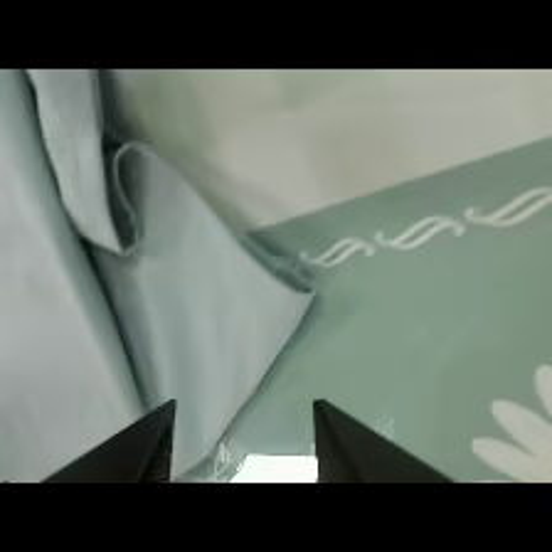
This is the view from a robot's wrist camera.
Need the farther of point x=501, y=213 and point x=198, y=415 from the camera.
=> My answer is point x=198, y=415.
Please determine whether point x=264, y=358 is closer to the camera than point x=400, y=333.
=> no
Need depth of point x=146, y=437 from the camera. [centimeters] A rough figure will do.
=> That's 16 cm.
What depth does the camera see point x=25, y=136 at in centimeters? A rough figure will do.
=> Depth: 33 cm.
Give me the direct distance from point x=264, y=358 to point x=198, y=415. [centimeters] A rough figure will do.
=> It's about 7 cm.
